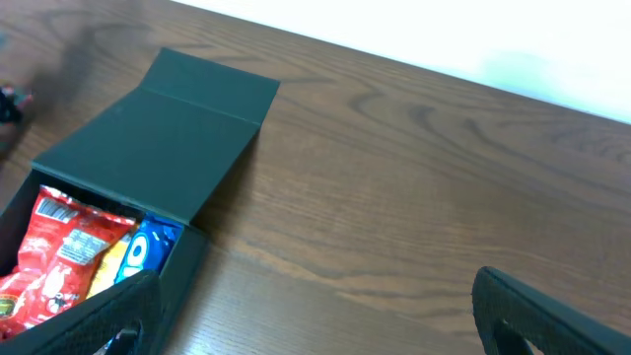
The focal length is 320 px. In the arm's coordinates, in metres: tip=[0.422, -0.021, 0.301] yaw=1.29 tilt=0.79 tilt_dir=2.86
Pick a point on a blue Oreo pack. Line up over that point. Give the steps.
Blue Oreo pack: at (156, 236)
Where the gripper would land: (314, 295)
Error right in the image ~ -0.165 m
Error up in the image ~ 0.056 m
Image right, in the arm's axes = (cos(yaw), sin(yaw)) = (cos(1.29), sin(1.29)) = (0.277, 0.961)
Image up, in the arm's axes = (-sin(yaw), cos(yaw)) = (-0.961, 0.277)
Move = error right * image right + error up * image up = -0.165 * (0.277, 0.961) + 0.056 * (-0.961, 0.277) = (-0.100, -0.143) m
Target = tip + move = (0.422, -0.021) + (-0.100, -0.143) = (0.322, -0.164) m
Length of the move = sqrt((-0.100)**2 + (-0.143)**2) = 0.174 m
Lined up already (within 0.02 m)? 0.174 >= 0.02, so no
